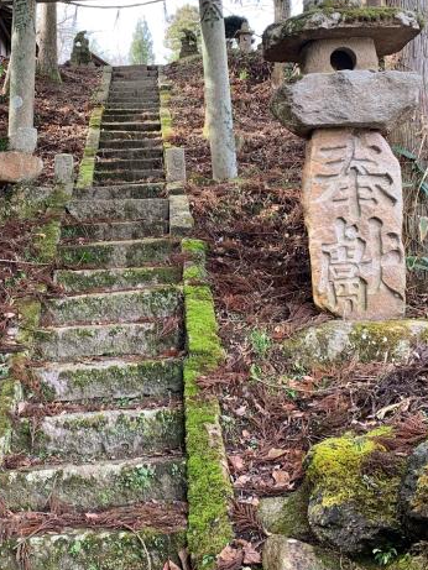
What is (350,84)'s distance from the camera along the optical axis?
16.1 ft

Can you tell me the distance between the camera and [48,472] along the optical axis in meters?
3.99

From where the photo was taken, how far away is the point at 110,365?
188 inches

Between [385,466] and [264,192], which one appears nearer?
[385,466]

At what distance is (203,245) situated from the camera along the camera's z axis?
6275mm

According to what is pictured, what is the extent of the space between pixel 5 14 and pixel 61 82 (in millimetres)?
5661

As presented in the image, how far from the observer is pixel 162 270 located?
5946mm

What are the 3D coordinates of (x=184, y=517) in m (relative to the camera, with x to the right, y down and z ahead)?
(-0.16, 1.20, 3.75)

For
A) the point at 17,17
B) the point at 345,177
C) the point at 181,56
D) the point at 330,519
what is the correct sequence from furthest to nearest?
the point at 181,56, the point at 17,17, the point at 345,177, the point at 330,519

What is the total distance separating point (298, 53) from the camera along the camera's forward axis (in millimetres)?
5399

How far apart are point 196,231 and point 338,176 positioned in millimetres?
1846

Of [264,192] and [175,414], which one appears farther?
[264,192]

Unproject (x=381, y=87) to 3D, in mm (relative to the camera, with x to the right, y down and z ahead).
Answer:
(1217, -1441, 4946)

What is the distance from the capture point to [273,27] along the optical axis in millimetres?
5129

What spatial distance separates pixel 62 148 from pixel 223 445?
258 inches

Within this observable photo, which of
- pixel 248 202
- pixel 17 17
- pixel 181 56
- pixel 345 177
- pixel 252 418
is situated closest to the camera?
pixel 252 418

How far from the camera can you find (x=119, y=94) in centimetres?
1319

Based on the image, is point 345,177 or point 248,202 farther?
point 248,202

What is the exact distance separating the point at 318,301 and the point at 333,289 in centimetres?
14

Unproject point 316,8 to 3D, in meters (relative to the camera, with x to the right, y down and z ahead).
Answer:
(0.77, -2.06, 4.95)

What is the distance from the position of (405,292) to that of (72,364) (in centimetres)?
254

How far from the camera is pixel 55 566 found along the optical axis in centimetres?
358

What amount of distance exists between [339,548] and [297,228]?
3886mm
